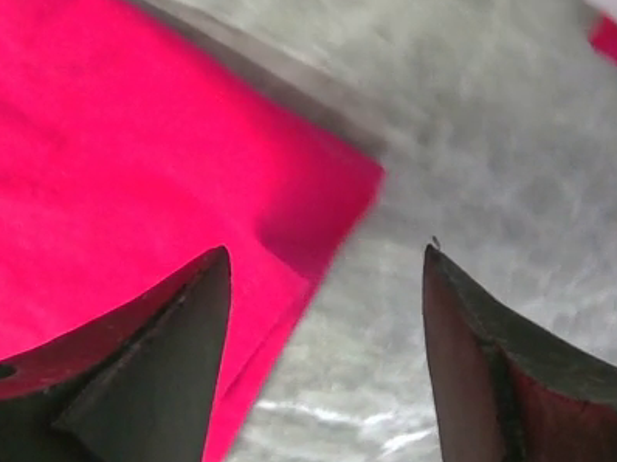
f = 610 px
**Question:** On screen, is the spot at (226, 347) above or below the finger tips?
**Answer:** below

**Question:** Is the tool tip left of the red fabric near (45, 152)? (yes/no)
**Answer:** no

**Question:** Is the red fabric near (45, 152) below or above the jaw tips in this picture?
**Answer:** above

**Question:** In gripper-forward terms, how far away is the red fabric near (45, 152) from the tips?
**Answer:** 0.036m

